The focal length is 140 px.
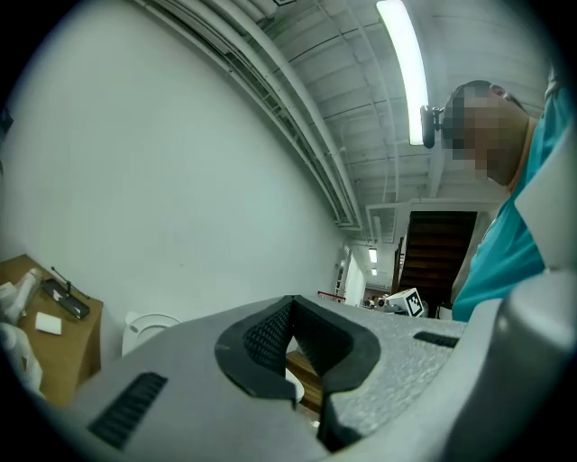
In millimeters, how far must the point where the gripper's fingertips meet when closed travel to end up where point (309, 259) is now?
1910

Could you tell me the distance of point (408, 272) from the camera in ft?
8.148

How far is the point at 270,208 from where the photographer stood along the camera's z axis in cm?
133.5

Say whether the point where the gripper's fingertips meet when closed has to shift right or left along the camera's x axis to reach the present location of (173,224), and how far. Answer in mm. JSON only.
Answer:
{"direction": "left", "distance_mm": 727}

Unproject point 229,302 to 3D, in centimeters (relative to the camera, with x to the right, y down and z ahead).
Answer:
(-49.2, 59.4, 97.9)

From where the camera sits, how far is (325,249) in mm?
2378

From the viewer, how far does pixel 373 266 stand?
4.000 meters

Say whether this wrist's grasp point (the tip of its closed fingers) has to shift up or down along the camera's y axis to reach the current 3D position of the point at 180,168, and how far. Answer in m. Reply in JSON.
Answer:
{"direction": "up", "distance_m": 0.451}

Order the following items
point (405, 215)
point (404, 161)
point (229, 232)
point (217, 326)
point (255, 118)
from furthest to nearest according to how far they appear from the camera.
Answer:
point (405, 215), point (404, 161), point (255, 118), point (229, 232), point (217, 326)

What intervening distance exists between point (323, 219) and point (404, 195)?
1445mm

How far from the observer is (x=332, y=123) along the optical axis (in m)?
1.367

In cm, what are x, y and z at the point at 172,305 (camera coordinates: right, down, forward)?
(-75.5, 48.8, 64.9)

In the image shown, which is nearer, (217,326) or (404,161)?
(217,326)

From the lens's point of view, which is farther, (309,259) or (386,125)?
(309,259)

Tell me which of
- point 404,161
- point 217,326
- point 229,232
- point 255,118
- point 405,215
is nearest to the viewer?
point 217,326

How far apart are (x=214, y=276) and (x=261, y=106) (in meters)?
1.562

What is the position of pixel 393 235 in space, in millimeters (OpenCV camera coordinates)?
(2374, 123, 2700)

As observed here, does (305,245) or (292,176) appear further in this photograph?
(305,245)

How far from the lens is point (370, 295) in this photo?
13.068ft

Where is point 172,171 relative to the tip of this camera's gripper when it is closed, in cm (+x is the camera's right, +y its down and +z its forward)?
(-74.4, -41.6, 55.2)

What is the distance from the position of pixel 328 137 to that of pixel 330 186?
0.877 m

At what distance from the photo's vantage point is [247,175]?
3.660ft

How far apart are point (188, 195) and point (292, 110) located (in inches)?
45.55

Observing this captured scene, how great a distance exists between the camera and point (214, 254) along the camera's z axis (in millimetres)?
906

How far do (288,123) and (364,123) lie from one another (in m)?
0.873

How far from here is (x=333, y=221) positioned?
266.5 centimetres

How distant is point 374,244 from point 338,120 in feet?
10.110
